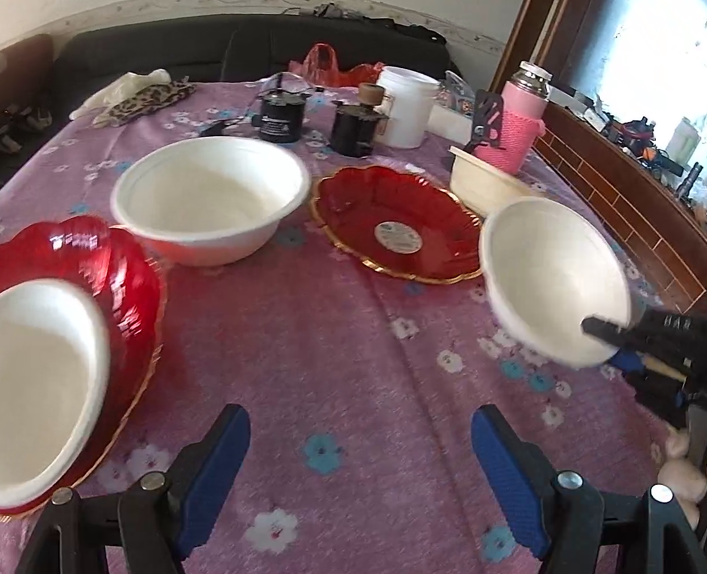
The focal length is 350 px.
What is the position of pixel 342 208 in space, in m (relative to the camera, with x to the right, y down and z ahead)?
(-0.009, -0.070, 0.307)

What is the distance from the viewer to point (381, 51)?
4.019 feet

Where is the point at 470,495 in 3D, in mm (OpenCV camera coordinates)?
(66, 118, 164)

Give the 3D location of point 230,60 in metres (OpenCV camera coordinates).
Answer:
(-0.477, -0.891, 1.089)

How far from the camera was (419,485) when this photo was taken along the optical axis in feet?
0.542

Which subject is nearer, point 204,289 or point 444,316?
point 204,289

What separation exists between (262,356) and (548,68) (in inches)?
63.95

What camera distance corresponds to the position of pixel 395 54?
124.2 cm

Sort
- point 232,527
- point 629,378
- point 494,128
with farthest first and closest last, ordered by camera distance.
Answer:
point 494,128 > point 629,378 > point 232,527

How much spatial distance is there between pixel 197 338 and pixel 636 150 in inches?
50.75

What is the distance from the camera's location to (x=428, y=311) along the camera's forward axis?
0.258 meters

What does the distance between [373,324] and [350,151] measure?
255 mm

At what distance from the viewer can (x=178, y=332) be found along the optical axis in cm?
19.9

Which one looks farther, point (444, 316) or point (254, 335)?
point (444, 316)

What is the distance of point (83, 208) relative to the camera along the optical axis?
25.4 centimetres

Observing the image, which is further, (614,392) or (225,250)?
(614,392)

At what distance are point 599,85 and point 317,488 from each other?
6.113 feet

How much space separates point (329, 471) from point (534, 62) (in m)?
1.705

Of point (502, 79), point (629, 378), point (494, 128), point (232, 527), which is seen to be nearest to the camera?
point (232, 527)

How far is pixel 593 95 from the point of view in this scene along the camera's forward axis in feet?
3.835

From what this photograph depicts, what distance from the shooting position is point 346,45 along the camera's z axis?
3.892 feet

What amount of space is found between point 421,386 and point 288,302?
0.104 meters

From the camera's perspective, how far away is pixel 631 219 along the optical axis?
794 millimetres
